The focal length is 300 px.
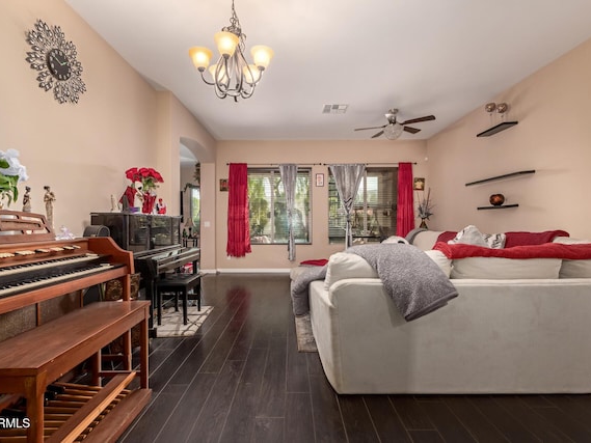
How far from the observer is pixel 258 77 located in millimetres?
2608

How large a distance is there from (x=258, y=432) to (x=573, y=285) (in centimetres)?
201

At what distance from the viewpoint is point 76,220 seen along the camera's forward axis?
2.51 metres

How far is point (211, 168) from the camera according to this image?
20.9ft

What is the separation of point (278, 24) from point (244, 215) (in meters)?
4.19

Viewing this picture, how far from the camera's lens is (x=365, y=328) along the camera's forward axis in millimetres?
1793

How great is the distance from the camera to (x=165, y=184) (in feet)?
12.9

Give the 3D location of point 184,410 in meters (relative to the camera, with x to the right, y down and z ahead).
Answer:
(-0.64, 1.09, 1.71)

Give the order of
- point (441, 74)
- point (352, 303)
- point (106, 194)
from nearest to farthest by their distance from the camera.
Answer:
point (352, 303)
point (106, 194)
point (441, 74)

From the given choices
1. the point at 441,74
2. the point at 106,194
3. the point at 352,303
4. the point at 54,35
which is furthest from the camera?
the point at 441,74

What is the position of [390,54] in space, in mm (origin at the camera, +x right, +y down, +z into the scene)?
(994, -1767, 3183)

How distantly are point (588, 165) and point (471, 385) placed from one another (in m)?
2.73

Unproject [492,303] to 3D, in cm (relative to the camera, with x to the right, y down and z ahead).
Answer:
(118, 49, 183)

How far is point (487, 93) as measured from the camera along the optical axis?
168 inches

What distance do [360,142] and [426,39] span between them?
11.8 feet

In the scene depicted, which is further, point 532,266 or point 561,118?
point 561,118

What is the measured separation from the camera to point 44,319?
182 cm

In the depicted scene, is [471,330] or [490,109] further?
[490,109]

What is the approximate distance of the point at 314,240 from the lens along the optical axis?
21.5 feet

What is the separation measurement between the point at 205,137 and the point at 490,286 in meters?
5.02

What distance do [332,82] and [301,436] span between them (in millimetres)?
3689

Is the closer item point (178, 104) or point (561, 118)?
point (561, 118)

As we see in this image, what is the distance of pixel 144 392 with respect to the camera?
5.85 feet
